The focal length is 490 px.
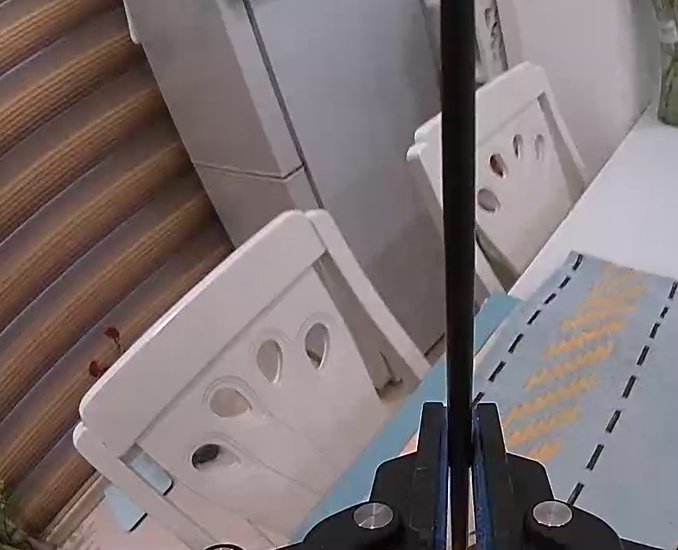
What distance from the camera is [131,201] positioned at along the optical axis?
1.430 m

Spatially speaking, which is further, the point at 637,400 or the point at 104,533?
the point at 104,533

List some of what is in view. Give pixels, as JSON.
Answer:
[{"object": "black-handled steel fork", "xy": [459, 210]}]

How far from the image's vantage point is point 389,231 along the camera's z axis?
4.137 feet

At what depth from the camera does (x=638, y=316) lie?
44.4 centimetres

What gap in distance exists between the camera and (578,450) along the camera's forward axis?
1.183ft

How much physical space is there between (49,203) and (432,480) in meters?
1.494

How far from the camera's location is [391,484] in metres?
0.090

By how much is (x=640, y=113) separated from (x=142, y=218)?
1.399 metres

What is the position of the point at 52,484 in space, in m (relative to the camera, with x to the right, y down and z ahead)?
(-1.051, 0.693, 1.385)

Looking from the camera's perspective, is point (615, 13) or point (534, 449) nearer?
point (534, 449)

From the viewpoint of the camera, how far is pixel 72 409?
1411 millimetres

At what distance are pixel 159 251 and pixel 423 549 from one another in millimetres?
1579

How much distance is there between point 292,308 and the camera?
537mm

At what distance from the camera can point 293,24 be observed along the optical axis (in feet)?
2.993

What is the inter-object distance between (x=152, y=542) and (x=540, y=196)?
4.758 feet

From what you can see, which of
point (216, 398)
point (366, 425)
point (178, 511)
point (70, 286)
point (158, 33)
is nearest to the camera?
point (178, 511)

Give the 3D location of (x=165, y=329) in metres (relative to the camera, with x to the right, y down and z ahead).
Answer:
(-0.169, 0.050, 0.449)
